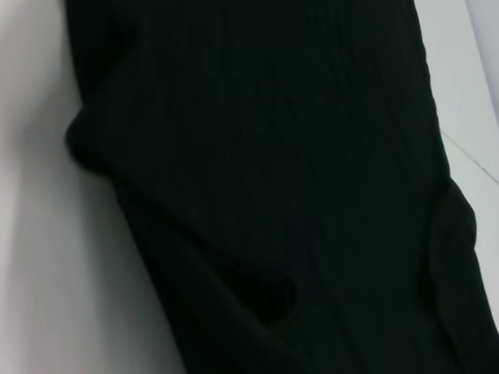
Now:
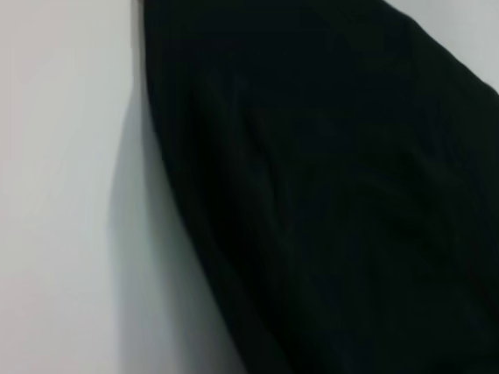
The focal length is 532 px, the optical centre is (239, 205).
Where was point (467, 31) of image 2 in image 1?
out of view
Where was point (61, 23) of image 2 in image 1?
out of view
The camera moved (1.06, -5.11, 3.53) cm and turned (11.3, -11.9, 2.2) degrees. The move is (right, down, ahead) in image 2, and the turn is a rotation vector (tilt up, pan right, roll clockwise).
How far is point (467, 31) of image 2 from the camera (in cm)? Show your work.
Same point in image 1: out of view, so can't triangulate
Depth: about 64.2 cm
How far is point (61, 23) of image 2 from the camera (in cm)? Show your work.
Same point in image 1: out of view, so can't triangulate
Depth: about 24.1 cm
